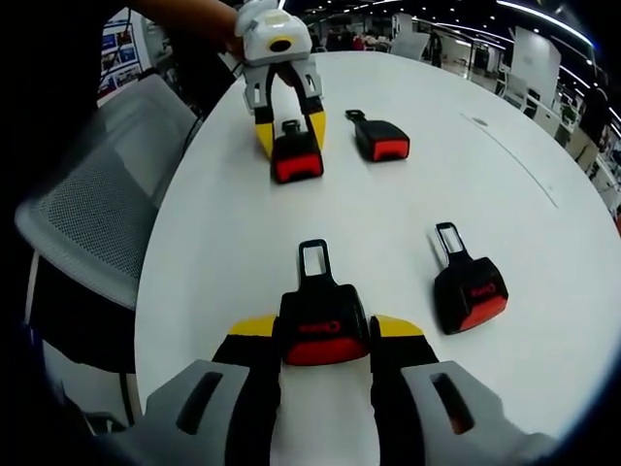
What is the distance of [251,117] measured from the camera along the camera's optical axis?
1.157 ft

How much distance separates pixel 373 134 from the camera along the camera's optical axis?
20.8 centimetres

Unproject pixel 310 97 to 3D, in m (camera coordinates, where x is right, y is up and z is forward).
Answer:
(-0.008, 0.160, 0.215)

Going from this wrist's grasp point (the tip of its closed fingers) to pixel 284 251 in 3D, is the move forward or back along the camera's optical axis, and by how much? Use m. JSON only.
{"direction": "forward", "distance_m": 0.034}

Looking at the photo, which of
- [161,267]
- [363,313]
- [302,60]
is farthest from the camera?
[302,60]

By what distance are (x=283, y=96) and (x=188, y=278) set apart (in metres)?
0.45

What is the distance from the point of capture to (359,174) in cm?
20.9

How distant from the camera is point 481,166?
209 mm

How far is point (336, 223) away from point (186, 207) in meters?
0.18

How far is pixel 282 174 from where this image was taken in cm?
20.0

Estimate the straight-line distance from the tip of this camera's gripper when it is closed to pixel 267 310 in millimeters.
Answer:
40

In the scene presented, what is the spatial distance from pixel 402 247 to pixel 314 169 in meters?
0.11

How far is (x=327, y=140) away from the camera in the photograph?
25.9 centimetres

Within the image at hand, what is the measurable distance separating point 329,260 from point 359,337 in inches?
2.58

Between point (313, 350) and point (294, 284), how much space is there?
0.06 metres

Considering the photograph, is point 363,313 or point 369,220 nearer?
point 363,313

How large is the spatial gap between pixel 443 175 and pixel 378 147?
8.4 centimetres

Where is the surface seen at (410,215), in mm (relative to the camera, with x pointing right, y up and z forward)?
(83, 12, 170)

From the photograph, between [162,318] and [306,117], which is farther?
[306,117]

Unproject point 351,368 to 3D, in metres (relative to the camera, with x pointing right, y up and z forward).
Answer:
(0.021, -0.086, 0.103)

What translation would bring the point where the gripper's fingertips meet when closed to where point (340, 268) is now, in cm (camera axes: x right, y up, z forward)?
(1.2, 3.3, 2.1)

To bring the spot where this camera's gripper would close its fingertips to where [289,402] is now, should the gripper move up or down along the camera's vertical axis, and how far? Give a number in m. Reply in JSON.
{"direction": "down", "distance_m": 0.045}

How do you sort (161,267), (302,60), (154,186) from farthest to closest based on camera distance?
(154,186) > (302,60) > (161,267)

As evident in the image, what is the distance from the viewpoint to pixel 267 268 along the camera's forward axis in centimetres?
15.2

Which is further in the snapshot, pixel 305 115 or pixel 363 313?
pixel 305 115

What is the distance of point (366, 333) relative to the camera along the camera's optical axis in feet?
0.33

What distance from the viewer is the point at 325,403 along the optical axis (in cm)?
9.0
